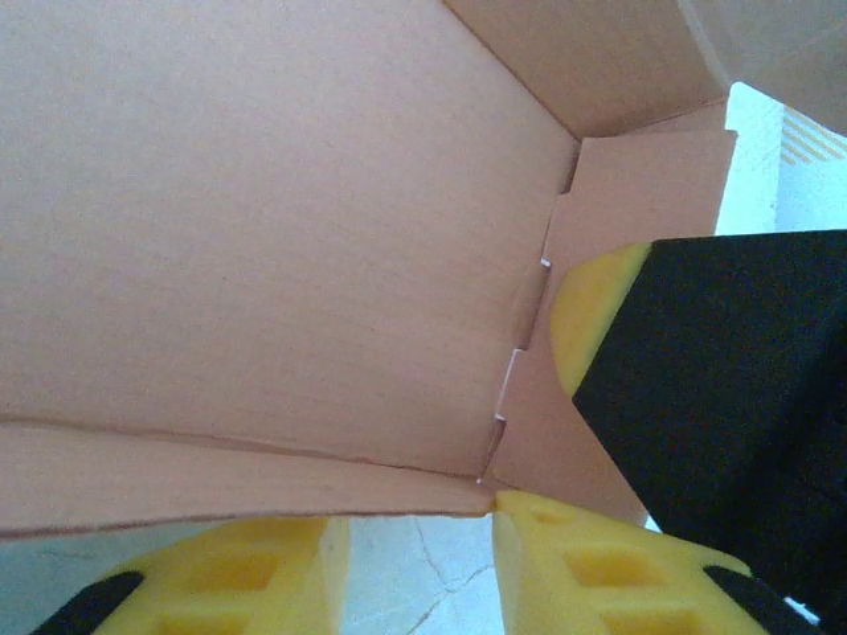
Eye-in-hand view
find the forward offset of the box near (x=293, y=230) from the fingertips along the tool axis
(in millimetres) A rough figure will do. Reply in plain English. Approximately 23 mm.
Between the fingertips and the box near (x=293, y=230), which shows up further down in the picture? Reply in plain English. In the picture, the fingertips appear further down.
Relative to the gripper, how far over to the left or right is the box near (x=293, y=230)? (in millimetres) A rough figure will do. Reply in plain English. Should be 23 mm left.
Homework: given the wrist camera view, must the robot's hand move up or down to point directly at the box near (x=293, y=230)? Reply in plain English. Move the hand up.
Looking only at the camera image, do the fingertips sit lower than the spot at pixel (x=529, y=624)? No.
